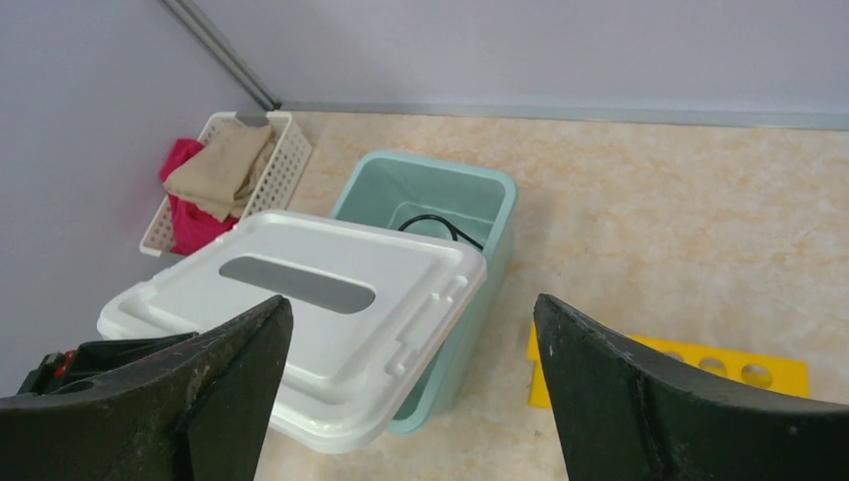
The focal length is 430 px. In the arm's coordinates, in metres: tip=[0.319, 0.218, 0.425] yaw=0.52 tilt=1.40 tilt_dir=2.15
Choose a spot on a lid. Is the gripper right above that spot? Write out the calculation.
Lid: pixel (300, 301)
Going straight down, the gripper lands at: (539, 433)
Offset right in the image ≈ -0.149 m
Offset up in the image ≈ 0.075 m
Image right, in the arm's axes = (cos(yaw), sin(yaw)) = (cos(0.52), sin(0.52)) = (0.868, 0.497)
Image up, in the arm's axes = (-sin(yaw), cos(yaw)) = (-0.497, 0.868)
Move = offset right × image right + offset up × image up = -0.149 × (0.868, 0.497) + 0.075 × (-0.497, 0.868) = (-0.167, -0.009) m
Target = tip + move = (0.319, 0.218) + (-0.167, -0.009) = (0.152, 0.209) m
Length of the move = √((-0.167)² + (-0.009)²) = 0.167 m
Lined up (within 0.02 m)? 0.167 ≥ 0.02, so no
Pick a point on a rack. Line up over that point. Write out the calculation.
Rack: pixel (726, 362)
Going straight down, the gripper lands at: (539, 433)
Offset right in the image ≈ 0.177 m
Offset up in the image ≈ 0.041 m
Image right, in the arm's axes = (cos(yaw), sin(yaw)) = (cos(0.52), sin(0.52)) = (0.868, 0.497)
Image up, in the arm's axes = (-sin(yaw), cos(yaw)) = (-0.497, 0.868)
Move = offset right × image right + offset up × image up = 0.177 × (0.868, 0.497) + 0.041 × (-0.497, 0.868) = (0.133, 0.124) m
Target = tip + move = (0.319, 0.218) + (0.133, 0.124) = (0.452, 0.342) m
Length of the move = √(0.133² + 0.124²) = 0.182 m
Already lined up (within 0.02 m)? 0.182 ≥ 0.02, so no
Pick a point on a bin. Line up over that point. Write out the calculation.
Bin: pixel (481, 215)
Going straight down, the gripper lands at: (539, 433)
Offset right in the image ≈ -0.036 m
Offset up in the image ≈ 0.258 m
Image right, in the arm's axes = (cos(yaw), sin(yaw)) = (cos(0.52), sin(0.52)) = (0.868, 0.497)
Image up, in the arm's axes = (-sin(yaw), cos(yaw)) = (-0.497, 0.868)
Move = offset right × image right + offset up × image up = -0.036 × (0.868, 0.497) + 0.258 × (-0.497, 0.868) = (-0.159, 0.206) m
Target = tip + move = (0.319, 0.218) + (-0.159, 0.206) = (0.160, 0.424) m
Length of the move = √((-0.159)² + 0.206²) = 0.260 m
Already lined up (within 0.02 m)? 0.260 ≥ 0.02, so no
